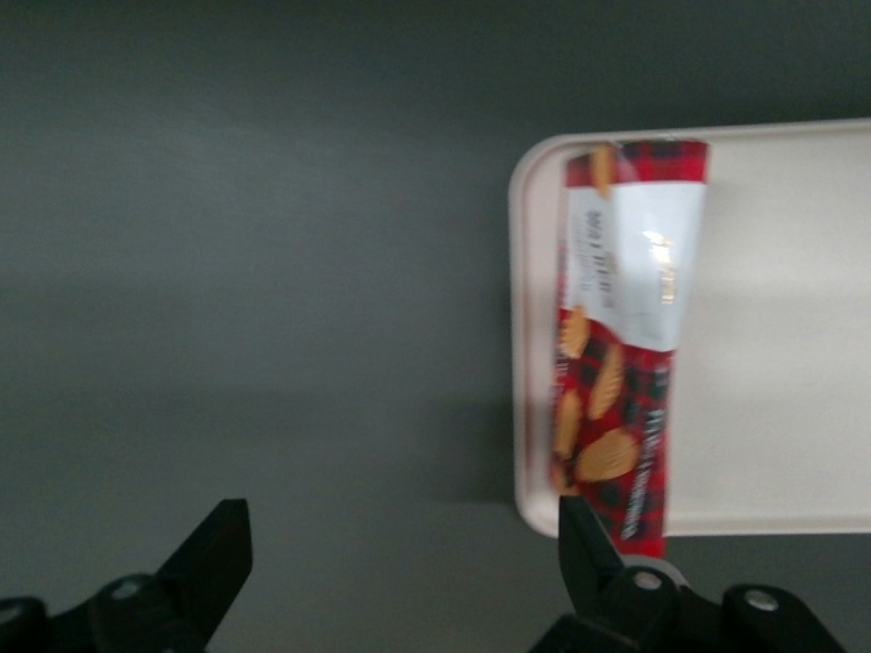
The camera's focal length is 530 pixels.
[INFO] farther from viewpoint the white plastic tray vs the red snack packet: The white plastic tray
